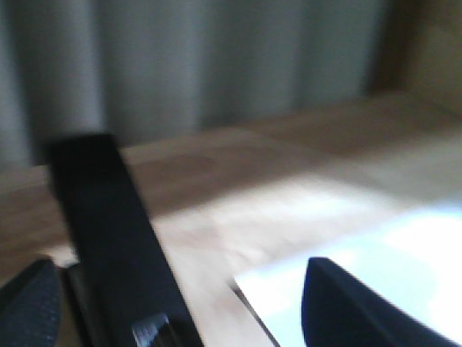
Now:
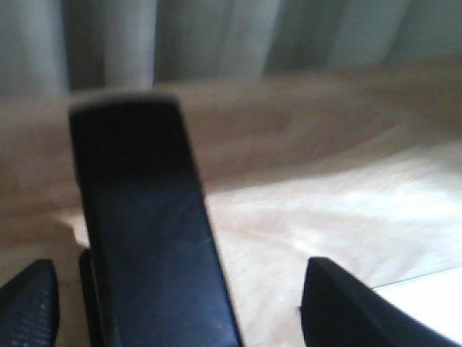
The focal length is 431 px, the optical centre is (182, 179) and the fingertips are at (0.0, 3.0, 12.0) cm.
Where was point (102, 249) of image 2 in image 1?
[78, 232]
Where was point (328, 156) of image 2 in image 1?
[243, 183]
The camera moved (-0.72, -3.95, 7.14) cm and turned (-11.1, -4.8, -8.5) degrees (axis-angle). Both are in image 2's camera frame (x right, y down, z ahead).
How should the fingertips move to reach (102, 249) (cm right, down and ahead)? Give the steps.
Match in image 1: (78, 232)
Lens distortion: small
Corrected for the turn = (78, 232) rotated by (11.1, 4.8, 8.5) degrees = (115, 135)
Disparity in y = 135 - 249 = -114 px
Pixels from centre = 135 - 179 = -44 px
Depth = (focal length * move down - pixels from centre * move ahead) / disparity = (431 * (-3.95) - (-44) * 7.14) / (-114) = (-1702.45 - (-314.16)) / (-114) = -1388.29 / (-114) = 12.2 cm
Right of the camera = (x - centre x) * depth / focal length = (102 - 182) * 12.2 / 431 = -2.3 cm
Down from the camera = (y - centre y) * depth / focal length = (249 - 179) * 12.2 / 431 = 2.0 cm
Offset = (right, down, depth) - fingertips = (-2.3, 2.0, 12.2) - (0.0, 3.0, 12.0) = (-2.3, -1.0, 0.2) cm
Would closing now pinch that exact spot? maybe
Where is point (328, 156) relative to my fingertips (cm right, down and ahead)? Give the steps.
Match in image 1: (243, 183)
Lens distortion: small
Corrected for the turn = (243, 183) rotated by (11.1, 4.8, 8.5) degrees = (287, 110)
Disparity in y = 110 - 156 = -46 px
Pixels from centre = 110 - 179 = -69 px
Depth = (focal length * move down - pixels from centre * move ahead) / disparity = (431 * (-3.95) - (-69) * 7.14) / (-46) = (-1702.45 - (-492.66)) / (-46) = -1209.79 / (-46) = 26.3 cm
Right of the camera = (x - centre x) * depth / focal length = (328 - 182) * 26.3 / 431 = 8.9 cm
Down from the camera = (y - centre y) * depth / focal length = (156 - 179) * 26.3 / 431 = -1.4 cm
Offset = (right, down, depth) - fingertips = (8.9, -1.4, 26.3) - (0.0, 3.0, 12.0) = (8.9, -4.4, 14.3) cm
Would closing now pinch that exact spot? no
